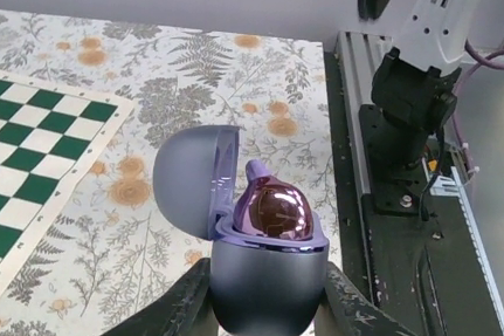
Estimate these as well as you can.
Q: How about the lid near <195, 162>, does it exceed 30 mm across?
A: No.
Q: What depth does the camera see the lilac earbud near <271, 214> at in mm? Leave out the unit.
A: 113
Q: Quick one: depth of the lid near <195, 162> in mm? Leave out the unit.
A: 109
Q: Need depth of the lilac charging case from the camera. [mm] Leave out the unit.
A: 108
